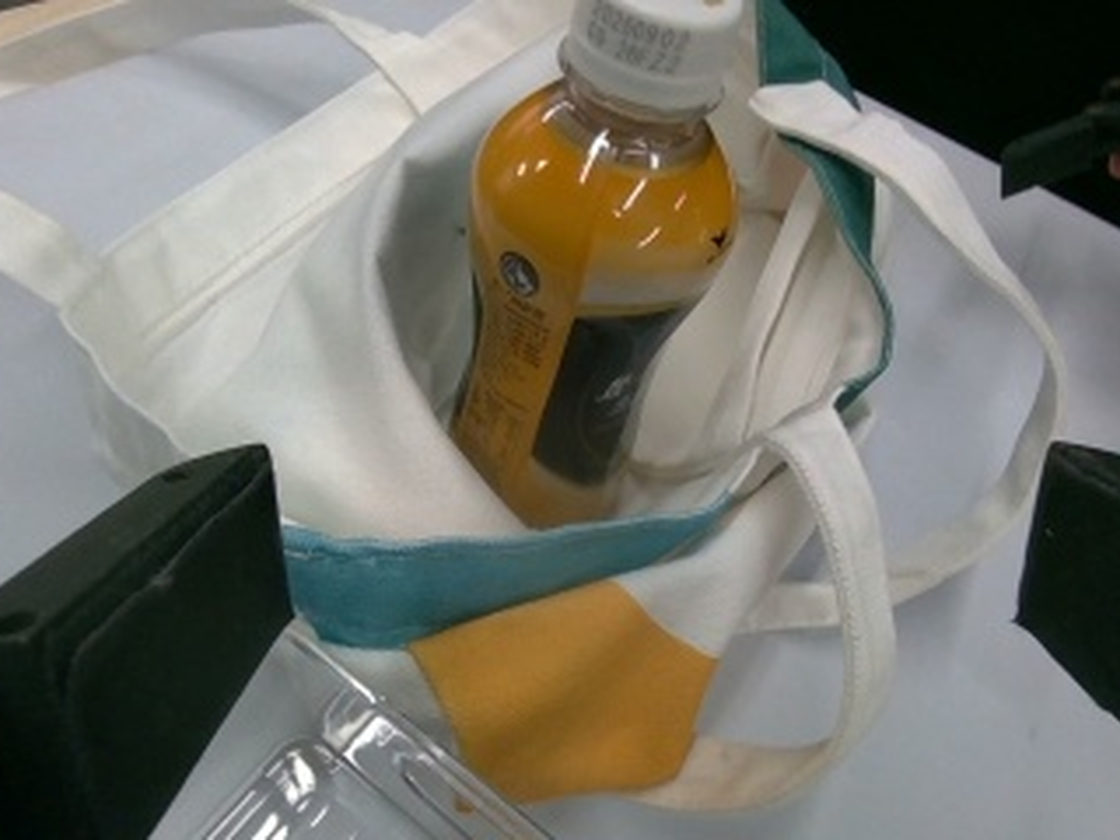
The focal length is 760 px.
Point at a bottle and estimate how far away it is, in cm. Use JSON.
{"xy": [600, 183], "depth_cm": 14.5}
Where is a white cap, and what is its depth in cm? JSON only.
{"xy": [645, 47], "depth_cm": 12.9}
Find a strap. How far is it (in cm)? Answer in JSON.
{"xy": [740, 775], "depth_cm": 17.5}
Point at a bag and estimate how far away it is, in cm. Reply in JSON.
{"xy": [229, 316], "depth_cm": 24.5}
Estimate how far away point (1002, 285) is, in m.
0.22
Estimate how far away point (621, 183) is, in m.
0.14
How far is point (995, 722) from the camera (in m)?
0.24
